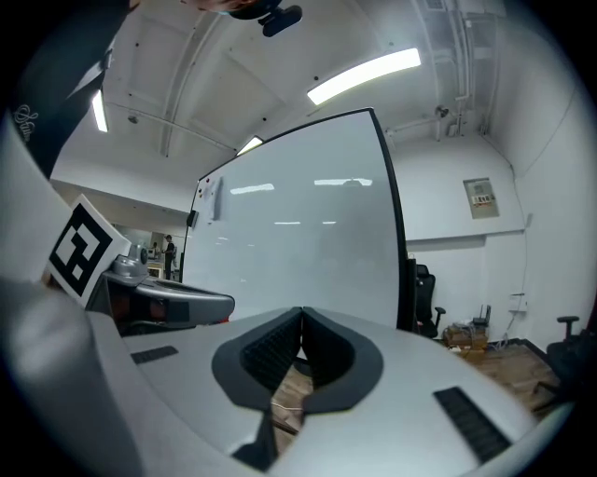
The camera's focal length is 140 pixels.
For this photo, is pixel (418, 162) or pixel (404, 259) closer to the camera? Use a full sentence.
Weighing pixel (418, 162) against pixel (404, 259) for camera distance, the nearer is pixel (404, 259).

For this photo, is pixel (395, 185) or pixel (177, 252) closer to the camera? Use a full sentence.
Weighing pixel (395, 185) against pixel (177, 252) for camera distance, the nearer is pixel (395, 185).

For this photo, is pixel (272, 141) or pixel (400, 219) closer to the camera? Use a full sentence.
Weighing pixel (272, 141) against pixel (400, 219) for camera distance, the nearer is pixel (400, 219).

